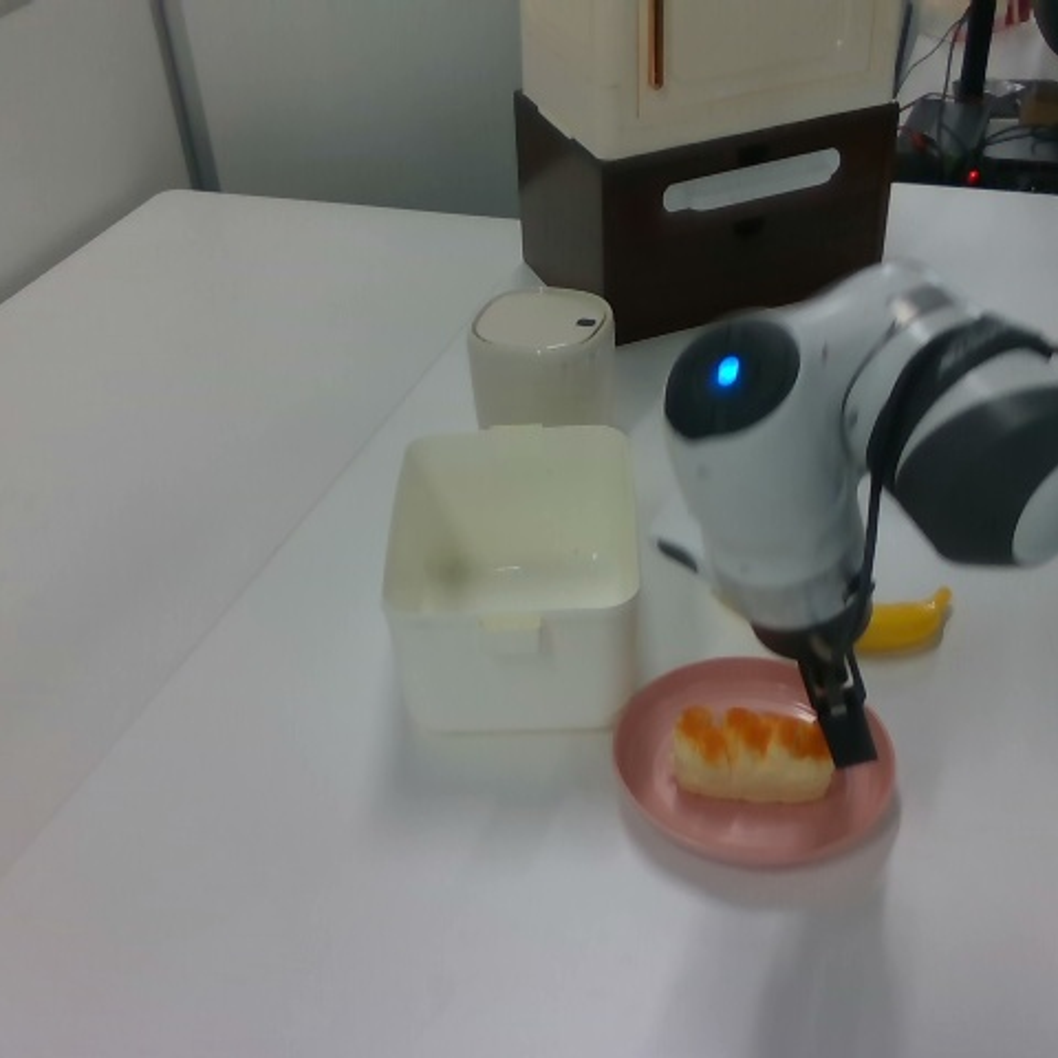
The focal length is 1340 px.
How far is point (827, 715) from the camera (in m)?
0.793
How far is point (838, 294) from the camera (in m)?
0.678
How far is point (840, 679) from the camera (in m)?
0.809
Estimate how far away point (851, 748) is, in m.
0.827
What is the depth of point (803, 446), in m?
0.641
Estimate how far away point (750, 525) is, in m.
0.675
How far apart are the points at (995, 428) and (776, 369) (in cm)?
10.1
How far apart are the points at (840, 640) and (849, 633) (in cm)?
0.6
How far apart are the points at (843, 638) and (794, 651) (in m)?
0.029
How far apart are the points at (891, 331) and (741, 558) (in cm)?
14.0
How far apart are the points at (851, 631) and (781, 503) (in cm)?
15.8
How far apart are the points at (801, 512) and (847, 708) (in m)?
0.174
